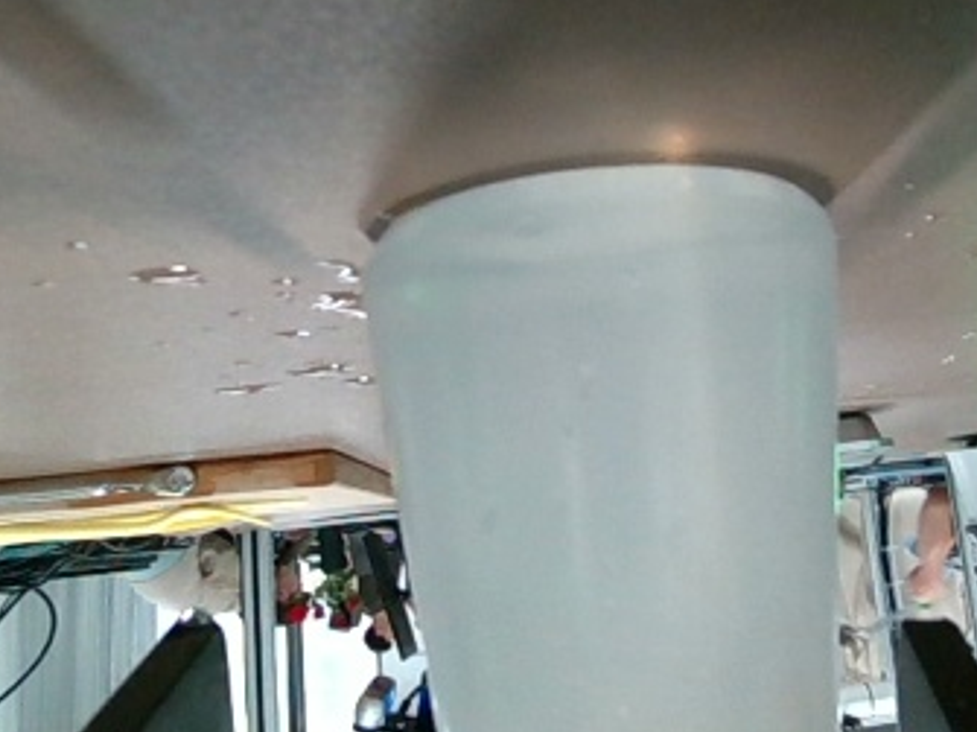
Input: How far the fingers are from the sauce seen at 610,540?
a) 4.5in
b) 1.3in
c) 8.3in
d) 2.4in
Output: b)
